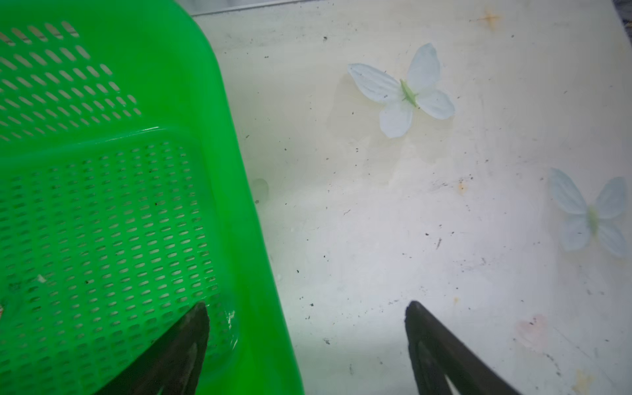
left or right from the fingertips to the green basket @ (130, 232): left
tool tip to the green basket along axis: 3 in
